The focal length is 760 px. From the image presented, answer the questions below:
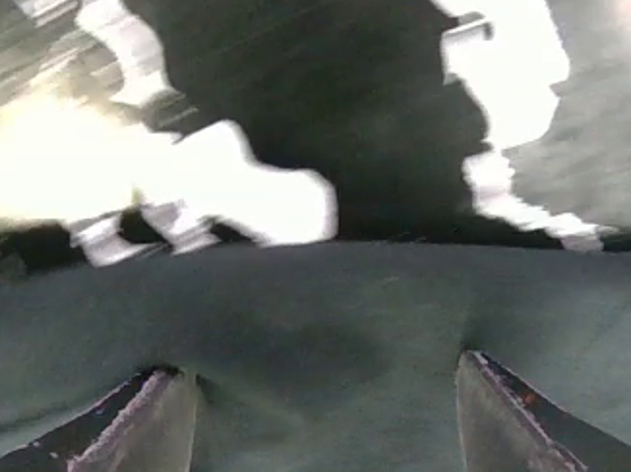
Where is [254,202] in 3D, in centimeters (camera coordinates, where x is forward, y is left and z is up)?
(13.6, 1.1, 0.6)

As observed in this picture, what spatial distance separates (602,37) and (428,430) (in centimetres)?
8.4

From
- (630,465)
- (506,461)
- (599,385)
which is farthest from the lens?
(599,385)

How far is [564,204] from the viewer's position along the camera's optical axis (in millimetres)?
138

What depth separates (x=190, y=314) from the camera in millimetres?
141

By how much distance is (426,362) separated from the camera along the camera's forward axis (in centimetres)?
15.0

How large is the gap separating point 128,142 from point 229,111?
0.059 feet

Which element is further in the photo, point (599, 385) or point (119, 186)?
point (599, 385)

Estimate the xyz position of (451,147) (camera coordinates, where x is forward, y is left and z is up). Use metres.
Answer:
(0.132, -0.024, 0.015)

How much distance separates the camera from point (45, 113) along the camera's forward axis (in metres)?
0.127

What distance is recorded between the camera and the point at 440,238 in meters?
0.141

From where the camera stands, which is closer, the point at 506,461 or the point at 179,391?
the point at 506,461

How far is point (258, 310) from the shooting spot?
142 mm

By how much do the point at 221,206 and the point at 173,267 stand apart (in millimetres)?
15

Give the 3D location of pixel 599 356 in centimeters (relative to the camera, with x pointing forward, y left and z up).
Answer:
(15.1, -5.7, -2.5)

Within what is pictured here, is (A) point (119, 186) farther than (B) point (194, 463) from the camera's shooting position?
No

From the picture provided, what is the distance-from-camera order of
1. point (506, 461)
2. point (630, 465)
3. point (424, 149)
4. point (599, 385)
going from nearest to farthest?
point (630, 465)
point (506, 461)
point (424, 149)
point (599, 385)

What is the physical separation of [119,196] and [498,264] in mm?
70

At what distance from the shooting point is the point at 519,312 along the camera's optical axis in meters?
0.145

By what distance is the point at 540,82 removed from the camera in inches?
5.02

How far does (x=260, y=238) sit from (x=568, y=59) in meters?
0.061

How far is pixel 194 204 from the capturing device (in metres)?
0.136
